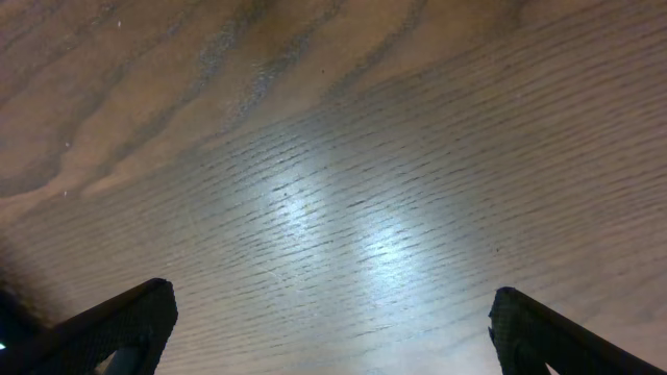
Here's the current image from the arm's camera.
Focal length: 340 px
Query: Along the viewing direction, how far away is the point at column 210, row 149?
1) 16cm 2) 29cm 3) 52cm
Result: 1
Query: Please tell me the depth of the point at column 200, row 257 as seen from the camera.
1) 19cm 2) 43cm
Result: 1
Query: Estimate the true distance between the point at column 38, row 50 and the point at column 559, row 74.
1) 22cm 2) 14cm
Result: 1
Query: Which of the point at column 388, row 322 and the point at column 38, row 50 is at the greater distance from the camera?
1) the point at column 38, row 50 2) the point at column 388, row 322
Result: 2
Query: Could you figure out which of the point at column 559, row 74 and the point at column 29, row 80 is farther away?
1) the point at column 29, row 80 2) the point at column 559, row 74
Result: 1
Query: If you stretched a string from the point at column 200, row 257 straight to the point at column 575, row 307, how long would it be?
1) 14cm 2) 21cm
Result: 2
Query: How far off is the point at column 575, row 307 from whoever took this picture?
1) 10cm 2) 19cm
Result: 2
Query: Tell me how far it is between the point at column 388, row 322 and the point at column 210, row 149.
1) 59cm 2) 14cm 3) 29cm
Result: 2
